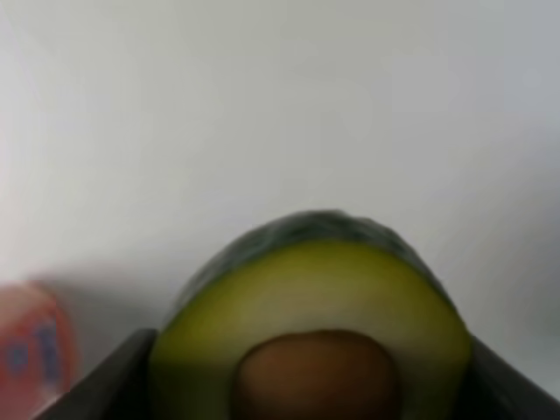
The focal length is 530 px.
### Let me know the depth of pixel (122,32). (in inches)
7.3 inches

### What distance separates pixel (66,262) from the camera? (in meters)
0.218 meters

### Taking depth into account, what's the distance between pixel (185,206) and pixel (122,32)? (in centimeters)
6.4 centimeters

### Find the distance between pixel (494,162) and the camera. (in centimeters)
17.2 centimeters

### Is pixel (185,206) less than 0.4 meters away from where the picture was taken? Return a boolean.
True

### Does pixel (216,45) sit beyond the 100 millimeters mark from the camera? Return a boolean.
True

